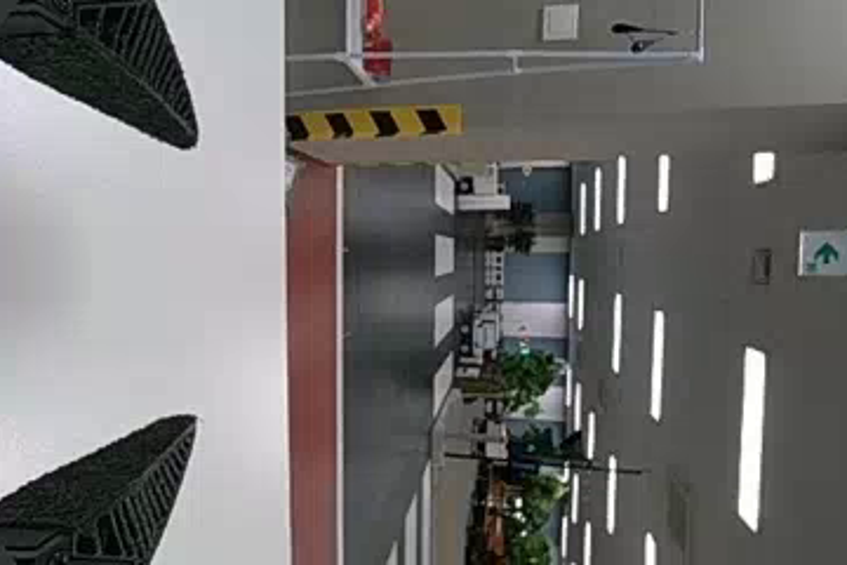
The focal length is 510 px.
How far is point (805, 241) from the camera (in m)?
2.52
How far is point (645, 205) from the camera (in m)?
6.70
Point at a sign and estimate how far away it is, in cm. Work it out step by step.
Position in the image: (827, 260)
Endpoints: (827, 231), (827, 276)
Span in pixels = 276 - 231 = 45 px
Real span ≈ 22.1 cm
Depth = focal length · real span / span in pixels = 510 · 22.1 / 45 = 250.5 cm
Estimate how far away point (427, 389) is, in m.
6.19
